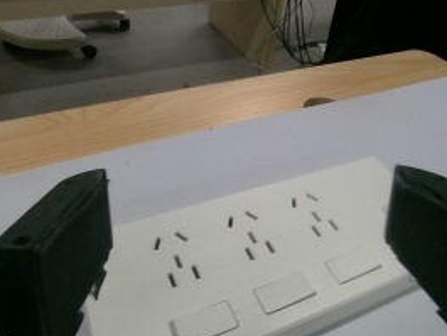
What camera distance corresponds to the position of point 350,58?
4.511ft

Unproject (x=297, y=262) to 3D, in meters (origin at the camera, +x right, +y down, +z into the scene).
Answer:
(0.040, 0.051, 0.197)

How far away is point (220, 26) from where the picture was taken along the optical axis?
193.0 cm

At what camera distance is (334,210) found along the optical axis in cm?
22.7

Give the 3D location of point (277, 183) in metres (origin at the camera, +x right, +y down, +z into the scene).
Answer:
(0.035, 0.010, 0.239)

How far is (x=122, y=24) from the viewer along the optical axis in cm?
187.0

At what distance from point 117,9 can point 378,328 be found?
1.306m

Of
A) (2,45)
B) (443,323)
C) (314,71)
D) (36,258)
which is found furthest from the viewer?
(2,45)

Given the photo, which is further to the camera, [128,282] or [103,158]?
[103,158]

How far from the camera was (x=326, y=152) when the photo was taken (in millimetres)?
305

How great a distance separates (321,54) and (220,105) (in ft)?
4.792

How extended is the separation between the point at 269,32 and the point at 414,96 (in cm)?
130.0

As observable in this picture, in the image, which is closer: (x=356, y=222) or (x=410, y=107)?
(x=356, y=222)

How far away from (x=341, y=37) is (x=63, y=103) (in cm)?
106.3

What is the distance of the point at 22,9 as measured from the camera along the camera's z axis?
1127 mm

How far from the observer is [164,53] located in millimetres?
1740

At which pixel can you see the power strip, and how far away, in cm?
(250, 257), 19.7 cm

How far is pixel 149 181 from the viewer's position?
263 mm
